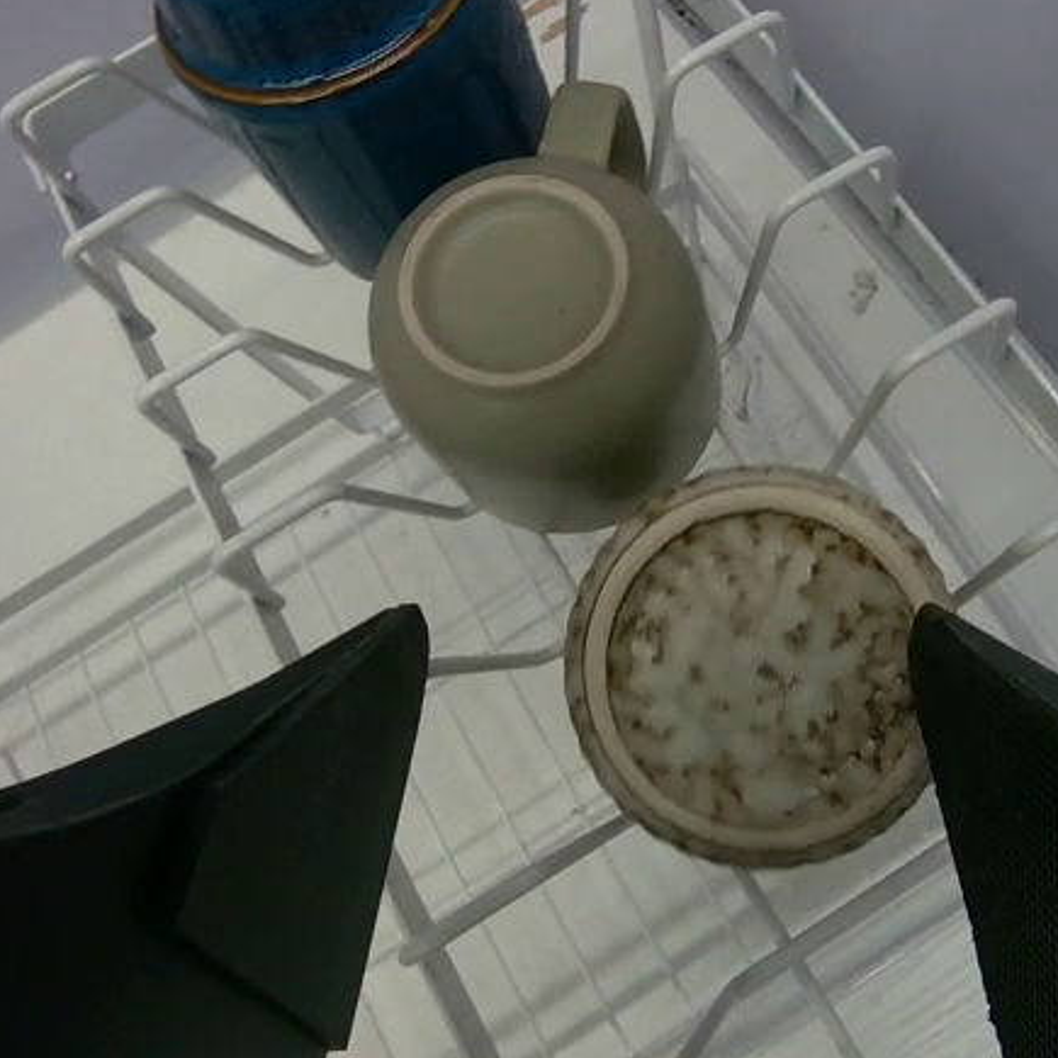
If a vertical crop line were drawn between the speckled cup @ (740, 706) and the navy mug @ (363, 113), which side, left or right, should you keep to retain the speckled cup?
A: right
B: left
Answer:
A: right
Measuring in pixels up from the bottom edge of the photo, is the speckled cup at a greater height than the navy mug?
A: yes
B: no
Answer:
B: no
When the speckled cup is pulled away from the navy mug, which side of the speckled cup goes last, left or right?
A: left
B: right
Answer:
A: left
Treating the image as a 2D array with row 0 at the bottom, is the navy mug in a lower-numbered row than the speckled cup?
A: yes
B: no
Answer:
B: no
